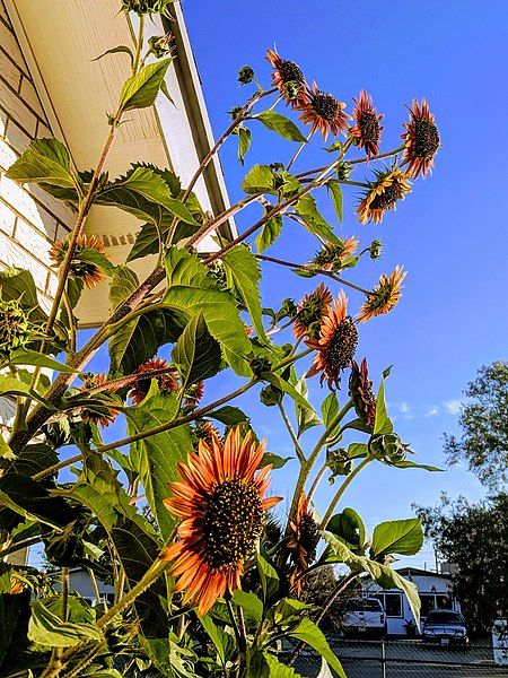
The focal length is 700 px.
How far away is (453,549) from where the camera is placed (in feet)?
48.0

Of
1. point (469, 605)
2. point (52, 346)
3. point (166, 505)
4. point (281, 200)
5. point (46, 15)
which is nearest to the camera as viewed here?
point (166, 505)

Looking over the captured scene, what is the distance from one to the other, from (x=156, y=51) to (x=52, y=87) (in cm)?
64

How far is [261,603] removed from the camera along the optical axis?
1.87ft

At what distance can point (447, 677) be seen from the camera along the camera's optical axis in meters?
9.22

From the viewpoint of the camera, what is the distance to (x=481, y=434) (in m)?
15.3

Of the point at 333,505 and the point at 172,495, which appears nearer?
the point at 172,495

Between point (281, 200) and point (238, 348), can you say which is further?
point (281, 200)

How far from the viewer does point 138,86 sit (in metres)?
0.56

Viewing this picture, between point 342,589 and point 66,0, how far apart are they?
0.99m

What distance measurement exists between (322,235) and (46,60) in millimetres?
714

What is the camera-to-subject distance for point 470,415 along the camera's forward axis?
15391mm

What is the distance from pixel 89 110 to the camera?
1250 mm

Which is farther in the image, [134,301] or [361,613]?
[361,613]

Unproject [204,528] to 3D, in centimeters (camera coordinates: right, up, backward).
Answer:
(-3, -12, -44)

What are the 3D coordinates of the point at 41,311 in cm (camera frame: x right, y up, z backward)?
(-23, 3, -75)

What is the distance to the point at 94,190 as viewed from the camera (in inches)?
23.9

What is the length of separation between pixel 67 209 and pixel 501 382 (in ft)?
49.9

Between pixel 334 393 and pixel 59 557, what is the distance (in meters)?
0.36

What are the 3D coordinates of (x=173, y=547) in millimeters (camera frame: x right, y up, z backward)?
(-49, -125, -419)

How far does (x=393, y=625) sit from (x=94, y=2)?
19834 millimetres

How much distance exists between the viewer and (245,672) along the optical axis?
553 millimetres

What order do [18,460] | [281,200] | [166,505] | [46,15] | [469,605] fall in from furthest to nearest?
[469,605] → [46,15] → [281,200] → [18,460] → [166,505]
